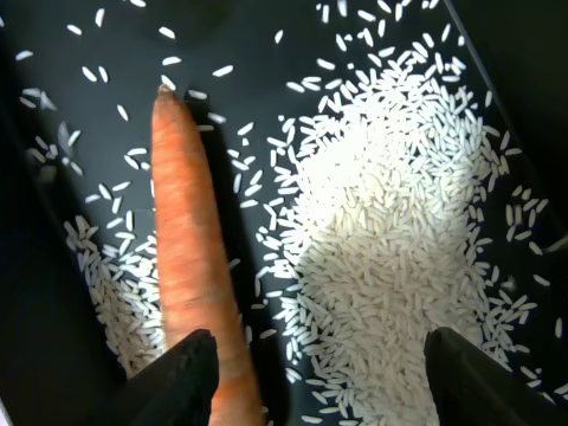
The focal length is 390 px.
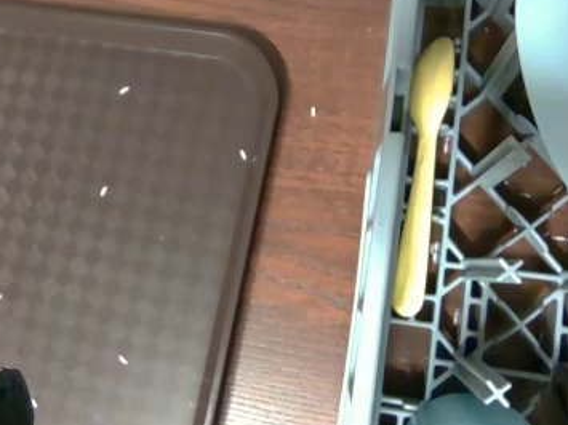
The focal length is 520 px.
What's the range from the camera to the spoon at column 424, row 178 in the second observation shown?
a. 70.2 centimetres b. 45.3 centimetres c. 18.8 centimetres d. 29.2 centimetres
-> d. 29.2 centimetres
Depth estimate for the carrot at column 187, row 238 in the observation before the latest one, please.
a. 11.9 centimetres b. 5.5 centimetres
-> a. 11.9 centimetres
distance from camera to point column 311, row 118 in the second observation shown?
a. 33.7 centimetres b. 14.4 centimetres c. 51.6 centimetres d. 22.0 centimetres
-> a. 33.7 centimetres
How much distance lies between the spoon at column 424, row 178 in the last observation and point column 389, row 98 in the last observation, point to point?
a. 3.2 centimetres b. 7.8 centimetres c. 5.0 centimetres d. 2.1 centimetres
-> b. 7.8 centimetres
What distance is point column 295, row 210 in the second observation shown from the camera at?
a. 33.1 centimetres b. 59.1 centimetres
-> a. 33.1 centimetres
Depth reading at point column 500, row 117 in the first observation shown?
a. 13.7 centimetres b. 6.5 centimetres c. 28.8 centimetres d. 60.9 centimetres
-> a. 13.7 centimetres
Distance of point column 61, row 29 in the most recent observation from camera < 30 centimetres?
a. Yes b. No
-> b. No
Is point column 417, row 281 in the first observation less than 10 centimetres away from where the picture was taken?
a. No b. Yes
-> a. No
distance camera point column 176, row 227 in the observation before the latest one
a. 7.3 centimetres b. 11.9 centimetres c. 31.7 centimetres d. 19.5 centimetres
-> b. 11.9 centimetres
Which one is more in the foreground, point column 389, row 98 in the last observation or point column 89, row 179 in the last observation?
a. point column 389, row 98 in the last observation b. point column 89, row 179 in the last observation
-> a. point column 389, row 98 in the last observation
